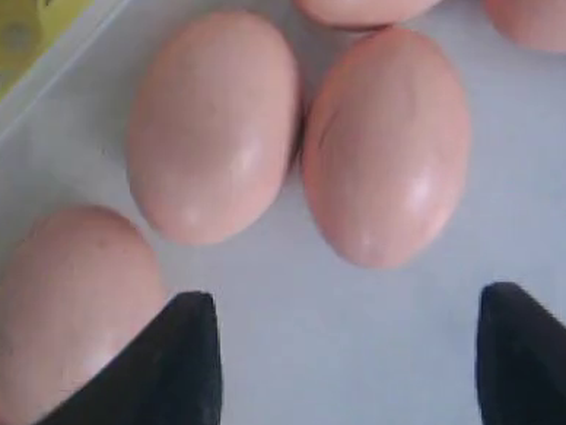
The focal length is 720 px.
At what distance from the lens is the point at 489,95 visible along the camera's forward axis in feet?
0.673

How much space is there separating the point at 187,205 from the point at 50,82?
0.072m

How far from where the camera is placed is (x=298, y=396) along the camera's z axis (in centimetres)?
22.0

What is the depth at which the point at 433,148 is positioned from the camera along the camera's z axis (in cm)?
16.9

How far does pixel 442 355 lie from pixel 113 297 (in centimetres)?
9.7

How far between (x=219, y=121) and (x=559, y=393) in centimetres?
10.8

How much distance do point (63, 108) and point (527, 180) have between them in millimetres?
140

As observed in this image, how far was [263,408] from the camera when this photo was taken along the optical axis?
222 millimetres

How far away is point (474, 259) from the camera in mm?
211

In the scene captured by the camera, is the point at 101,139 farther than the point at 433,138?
Yes

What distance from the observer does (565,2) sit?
163 mm

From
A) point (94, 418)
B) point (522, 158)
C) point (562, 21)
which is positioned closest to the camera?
point (94, 418)

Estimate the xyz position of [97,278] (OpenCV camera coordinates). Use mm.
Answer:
(-44, 15, 178)

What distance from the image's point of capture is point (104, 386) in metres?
0.091

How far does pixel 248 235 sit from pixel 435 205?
65 mm

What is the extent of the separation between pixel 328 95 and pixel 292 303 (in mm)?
71

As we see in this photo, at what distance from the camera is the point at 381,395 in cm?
21.7

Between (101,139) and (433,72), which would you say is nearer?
(433,72)

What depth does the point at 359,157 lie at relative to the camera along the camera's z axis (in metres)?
0.170

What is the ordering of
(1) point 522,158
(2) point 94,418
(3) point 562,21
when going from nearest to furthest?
(2) point 94,418 < (3) point 562,21 < (1) point 522,158

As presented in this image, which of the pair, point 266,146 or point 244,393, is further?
point 244,393

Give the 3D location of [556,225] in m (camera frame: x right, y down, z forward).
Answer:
(0.080, 0.004, 0.207)

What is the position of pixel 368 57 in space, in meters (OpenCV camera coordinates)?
(0.021, -0.037, 0.170)
